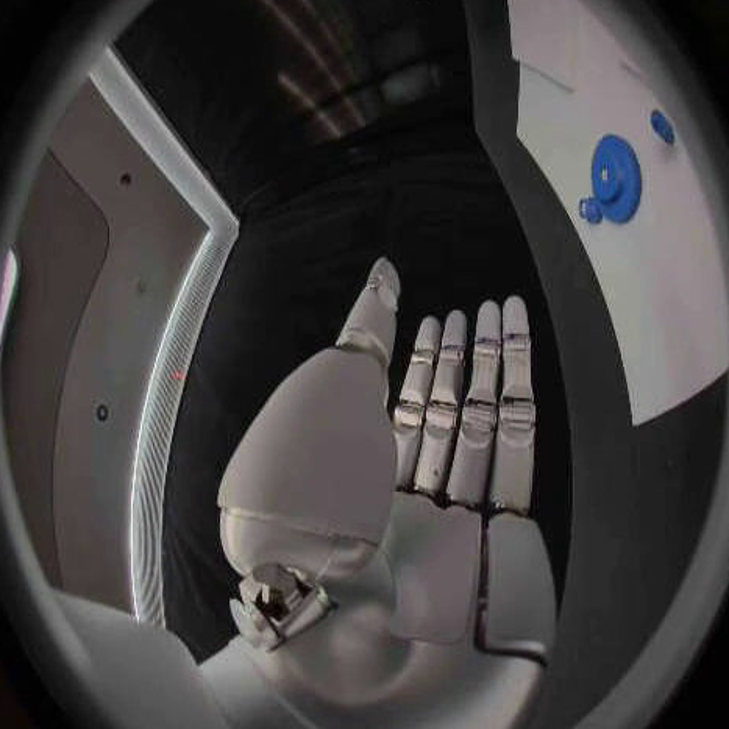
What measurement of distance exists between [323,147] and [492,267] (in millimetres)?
1119

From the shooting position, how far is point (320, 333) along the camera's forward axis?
80.1cm

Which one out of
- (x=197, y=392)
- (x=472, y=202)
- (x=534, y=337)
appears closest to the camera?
(x=534, y=337)

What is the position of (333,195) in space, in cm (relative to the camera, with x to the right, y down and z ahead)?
(-17.6, -75.2, 104.2)

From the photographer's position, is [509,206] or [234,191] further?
[234,191]

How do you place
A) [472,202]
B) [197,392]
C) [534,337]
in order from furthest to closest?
1. [197,392]
2. [472,202]
3. [534,337]

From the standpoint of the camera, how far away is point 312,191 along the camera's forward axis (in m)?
1.137

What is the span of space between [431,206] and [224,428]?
1231 millimetres

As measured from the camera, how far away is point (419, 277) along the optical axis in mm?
715

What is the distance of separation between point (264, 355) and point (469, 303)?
829mm

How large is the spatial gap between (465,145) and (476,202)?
1.351ft

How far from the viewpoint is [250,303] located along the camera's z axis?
3.393 feet

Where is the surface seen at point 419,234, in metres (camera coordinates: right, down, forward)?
(0.214, -0.410, 0.765)

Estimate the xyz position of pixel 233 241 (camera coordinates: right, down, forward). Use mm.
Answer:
(-1002, -754, 1347)

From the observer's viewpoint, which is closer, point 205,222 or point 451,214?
point 451,214

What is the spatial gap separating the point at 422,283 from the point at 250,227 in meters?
1.345

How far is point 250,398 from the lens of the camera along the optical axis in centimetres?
84.8

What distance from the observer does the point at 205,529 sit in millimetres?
761

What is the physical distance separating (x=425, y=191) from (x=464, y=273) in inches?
16.58

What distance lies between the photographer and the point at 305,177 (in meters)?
1.154

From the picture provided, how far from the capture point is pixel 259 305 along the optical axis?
99.5cm

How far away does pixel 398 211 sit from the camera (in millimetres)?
838

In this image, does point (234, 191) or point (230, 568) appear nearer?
point (230, 568)
